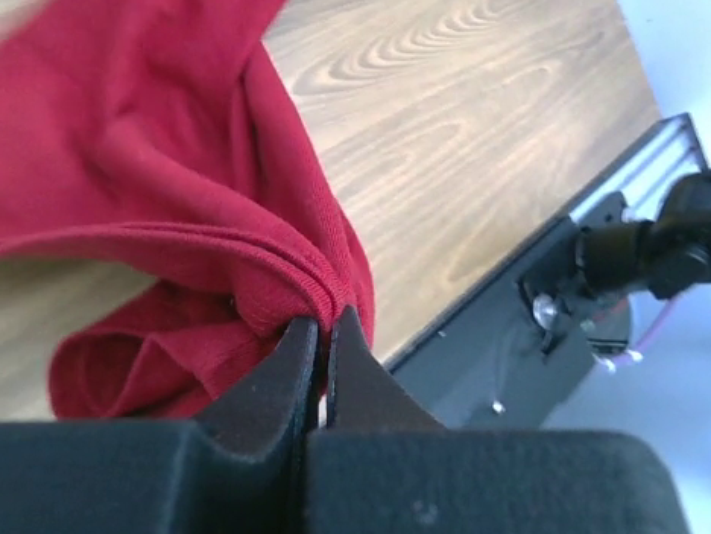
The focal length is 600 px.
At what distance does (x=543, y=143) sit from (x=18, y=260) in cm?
44.0

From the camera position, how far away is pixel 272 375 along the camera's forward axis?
97 millimetres

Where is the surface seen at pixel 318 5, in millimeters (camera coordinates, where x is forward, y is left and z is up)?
(400, 26, 180)

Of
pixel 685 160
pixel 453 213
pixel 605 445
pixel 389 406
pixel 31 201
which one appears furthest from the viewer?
pixel 685 160

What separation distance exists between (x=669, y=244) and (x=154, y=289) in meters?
0.376

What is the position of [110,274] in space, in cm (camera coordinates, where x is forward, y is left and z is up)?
(29.8, 12.3, -0.4)

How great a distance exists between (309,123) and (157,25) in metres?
0.118

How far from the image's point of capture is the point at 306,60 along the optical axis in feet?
1.275

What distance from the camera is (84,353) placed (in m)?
0.258

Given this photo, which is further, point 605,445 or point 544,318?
point 544,318

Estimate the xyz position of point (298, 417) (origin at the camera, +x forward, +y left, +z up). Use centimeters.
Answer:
(8.2, 0.8, -2.0)

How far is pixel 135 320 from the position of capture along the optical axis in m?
0.279

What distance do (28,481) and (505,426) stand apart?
0.464 meters

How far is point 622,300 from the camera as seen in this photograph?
588 mm

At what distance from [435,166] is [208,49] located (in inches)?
8.17

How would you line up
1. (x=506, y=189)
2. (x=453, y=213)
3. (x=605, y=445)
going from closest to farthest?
1. (x=605, y=445)
2. (x=453, y=213)
3. (x=506, y=189)

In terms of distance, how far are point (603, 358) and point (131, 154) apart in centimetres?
46.5

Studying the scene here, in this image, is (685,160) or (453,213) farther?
(685,160)

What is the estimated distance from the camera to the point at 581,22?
24.13 inches

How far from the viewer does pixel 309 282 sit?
151mm

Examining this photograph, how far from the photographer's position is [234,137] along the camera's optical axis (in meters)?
0.298

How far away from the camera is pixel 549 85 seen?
22.15 inches

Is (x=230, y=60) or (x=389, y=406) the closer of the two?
(x=389, y=406)
